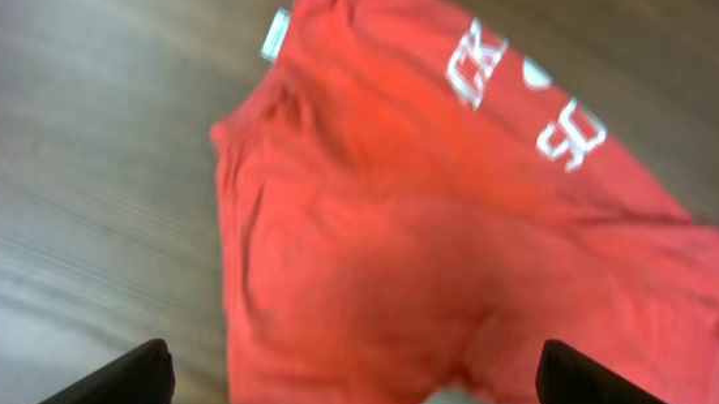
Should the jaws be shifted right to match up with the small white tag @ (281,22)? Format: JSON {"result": false}
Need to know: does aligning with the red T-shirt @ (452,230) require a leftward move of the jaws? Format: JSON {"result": false}
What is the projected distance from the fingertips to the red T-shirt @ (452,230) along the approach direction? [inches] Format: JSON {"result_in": 10.6}
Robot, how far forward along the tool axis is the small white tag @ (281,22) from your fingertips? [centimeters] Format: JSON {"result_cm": 28.6}
